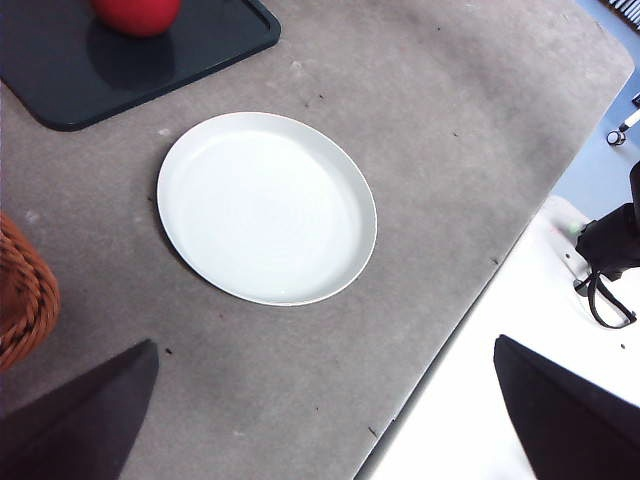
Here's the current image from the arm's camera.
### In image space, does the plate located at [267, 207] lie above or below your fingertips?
above

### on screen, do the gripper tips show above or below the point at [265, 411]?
above

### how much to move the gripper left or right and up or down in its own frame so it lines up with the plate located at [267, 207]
2.1 in to the left, then 1.6 in down

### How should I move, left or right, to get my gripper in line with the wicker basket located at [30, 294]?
left

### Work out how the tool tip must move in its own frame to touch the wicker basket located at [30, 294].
6.3 in to the left, then 1.6 in down, then 4.4 in forward

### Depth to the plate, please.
about 15.5 in

